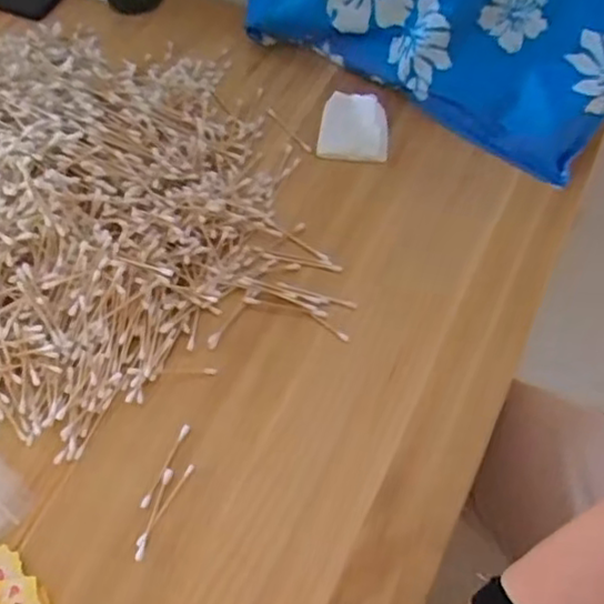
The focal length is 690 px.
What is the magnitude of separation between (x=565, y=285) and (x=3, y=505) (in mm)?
652

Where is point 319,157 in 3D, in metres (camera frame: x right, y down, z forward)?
(0.011, -0.122, 0.635)

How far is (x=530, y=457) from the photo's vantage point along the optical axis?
20.40 inches

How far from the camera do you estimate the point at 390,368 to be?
0.539 metres

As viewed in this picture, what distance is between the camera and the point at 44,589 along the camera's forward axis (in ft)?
1.394

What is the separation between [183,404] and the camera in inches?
20.23

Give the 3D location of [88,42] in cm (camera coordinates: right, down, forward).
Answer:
(-21.5, -25.1, 70.6)

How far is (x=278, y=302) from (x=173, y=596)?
0.240 m

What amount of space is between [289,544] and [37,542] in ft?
0.569

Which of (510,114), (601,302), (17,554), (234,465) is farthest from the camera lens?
(601,302)

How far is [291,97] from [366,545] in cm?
41.5

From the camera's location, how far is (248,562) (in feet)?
1.485

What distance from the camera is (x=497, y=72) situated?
2.027 feet

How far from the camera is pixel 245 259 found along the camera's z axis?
0.583m

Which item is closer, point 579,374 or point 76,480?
point 76,480

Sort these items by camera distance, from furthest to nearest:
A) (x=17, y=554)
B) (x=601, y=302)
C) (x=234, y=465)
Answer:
(x=601, y=302) → (x=234, y=465) → (x=17, y=554)

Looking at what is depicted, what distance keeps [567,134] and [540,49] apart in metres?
0.070

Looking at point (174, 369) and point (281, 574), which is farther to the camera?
point (174, 369)

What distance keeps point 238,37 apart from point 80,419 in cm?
40.5

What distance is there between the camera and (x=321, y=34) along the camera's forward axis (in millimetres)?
663

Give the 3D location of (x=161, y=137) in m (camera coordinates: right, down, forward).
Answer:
(-0.126, -0.140, 0.619)

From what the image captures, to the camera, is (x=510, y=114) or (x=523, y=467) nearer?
(x=523, y=467)

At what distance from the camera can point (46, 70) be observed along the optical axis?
0.648m
